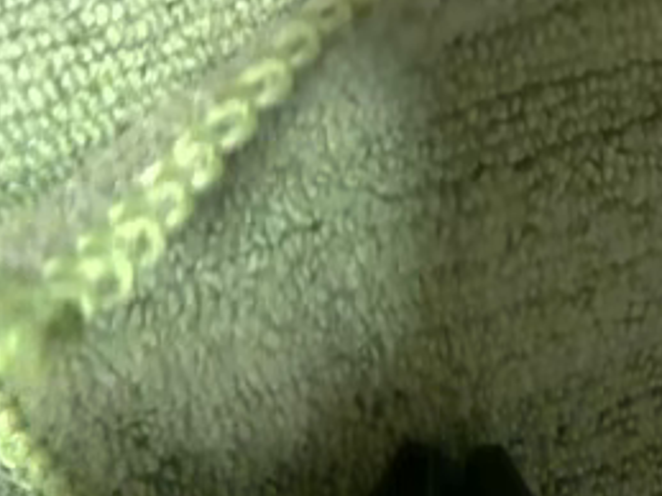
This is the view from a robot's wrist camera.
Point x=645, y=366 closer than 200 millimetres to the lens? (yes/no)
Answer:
yes
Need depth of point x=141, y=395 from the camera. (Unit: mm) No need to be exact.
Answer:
Looks like 88 millimetres.
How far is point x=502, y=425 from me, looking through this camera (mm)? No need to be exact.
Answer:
Roughly 96 millimetres.
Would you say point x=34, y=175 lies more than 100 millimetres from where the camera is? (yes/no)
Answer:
no
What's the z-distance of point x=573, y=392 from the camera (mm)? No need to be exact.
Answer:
96 millimetres.
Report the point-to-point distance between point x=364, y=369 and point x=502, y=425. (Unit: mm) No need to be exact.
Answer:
Looks like 18 millimetres.
